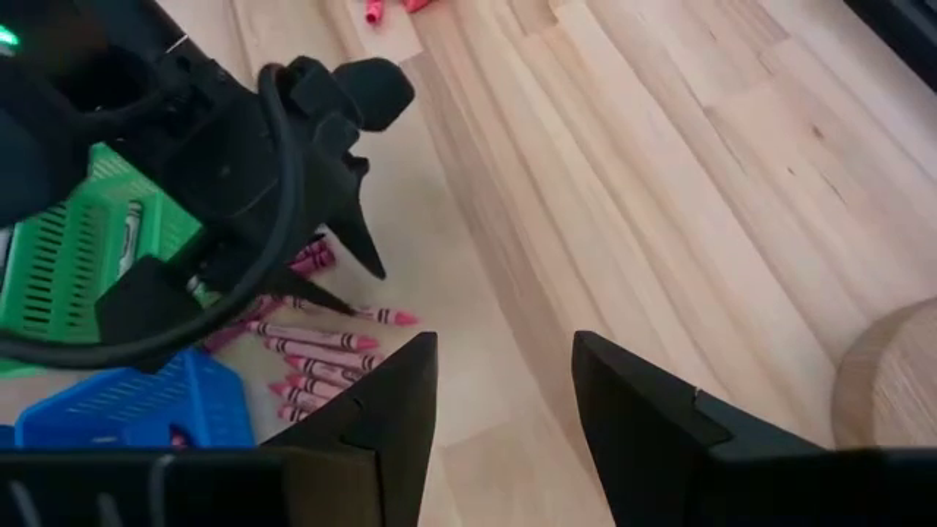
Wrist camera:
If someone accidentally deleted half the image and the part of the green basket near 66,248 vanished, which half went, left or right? left
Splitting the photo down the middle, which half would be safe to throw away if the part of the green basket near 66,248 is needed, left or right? right
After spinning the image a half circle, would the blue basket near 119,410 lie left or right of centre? right
